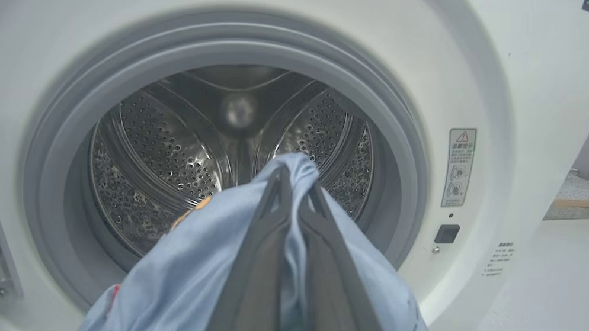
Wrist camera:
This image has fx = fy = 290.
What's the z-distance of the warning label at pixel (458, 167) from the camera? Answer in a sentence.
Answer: I'd estimate 0.259 m.
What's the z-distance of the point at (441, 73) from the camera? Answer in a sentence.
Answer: I'd estimate 0.211 m.
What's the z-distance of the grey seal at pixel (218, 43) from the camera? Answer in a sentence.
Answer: I'd estimate 0.174 m.
